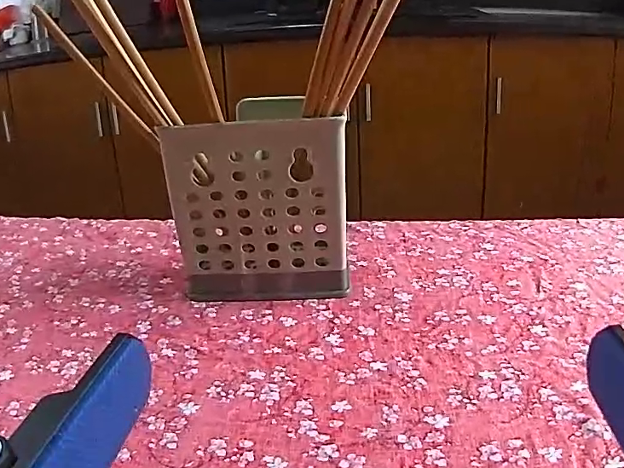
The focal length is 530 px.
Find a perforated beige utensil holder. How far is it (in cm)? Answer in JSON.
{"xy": [254, 189], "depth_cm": 36.2}
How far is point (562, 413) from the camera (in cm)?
27.4
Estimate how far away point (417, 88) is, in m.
1.48
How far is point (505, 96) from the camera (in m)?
1.50
